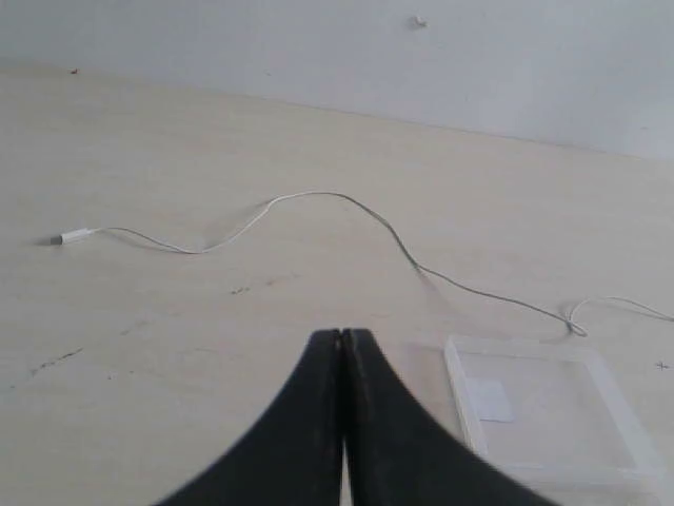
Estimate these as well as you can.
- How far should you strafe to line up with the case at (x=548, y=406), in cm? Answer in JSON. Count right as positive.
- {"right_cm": 13.8}
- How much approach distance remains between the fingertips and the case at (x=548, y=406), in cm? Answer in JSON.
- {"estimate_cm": 18.0}
